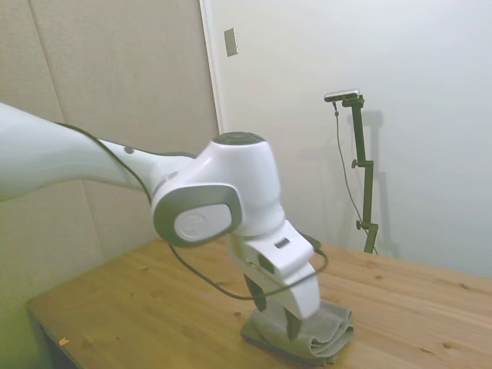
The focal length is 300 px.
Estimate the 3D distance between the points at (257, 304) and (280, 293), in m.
0.134
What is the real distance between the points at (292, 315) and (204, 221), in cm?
22.0
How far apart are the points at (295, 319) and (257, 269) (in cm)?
9.9
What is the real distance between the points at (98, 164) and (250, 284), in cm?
32.7
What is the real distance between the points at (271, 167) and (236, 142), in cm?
5.9
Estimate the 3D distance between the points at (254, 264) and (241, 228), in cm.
9.6
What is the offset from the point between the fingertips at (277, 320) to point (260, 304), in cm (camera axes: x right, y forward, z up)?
-2.8, 2.5, 1.7
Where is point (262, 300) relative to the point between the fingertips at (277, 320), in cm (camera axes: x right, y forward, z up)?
-2.5, 2.5, 2.6
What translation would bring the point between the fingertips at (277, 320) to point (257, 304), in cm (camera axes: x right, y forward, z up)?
-3.4, 2.0, 2.1
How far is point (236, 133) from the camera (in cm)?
41.1
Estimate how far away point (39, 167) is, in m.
0.326
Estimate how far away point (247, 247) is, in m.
0.422
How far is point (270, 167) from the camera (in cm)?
39.5
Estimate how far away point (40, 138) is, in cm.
32.1
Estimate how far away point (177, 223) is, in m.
0.362
